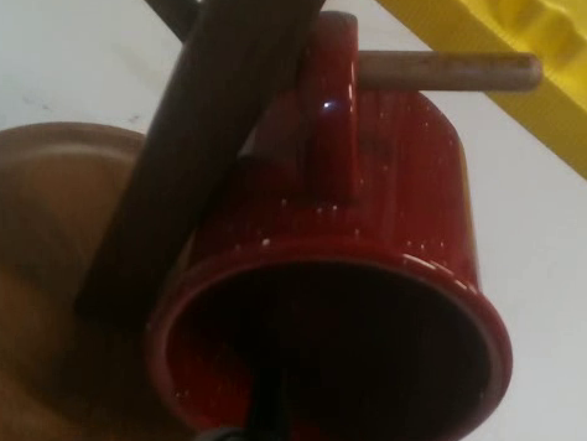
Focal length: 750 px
What's the depth to the peg at (x=456, y=72)?
1) 181 millimeters
2) 283 millimeters
3) 116 millimeters
4) 74 millimeters
Answer: 1
Is the distance from the camera to the red mug at (x=382, y=186) greater than the distance to the point at (x=562, y=32)?
1) Yes
2) No
Answer: 2
Looking at this photo, what's the depth of the point at (x=437, y=96)?
1) 464 millimeters
2) 909 millimeters
Answer: 1
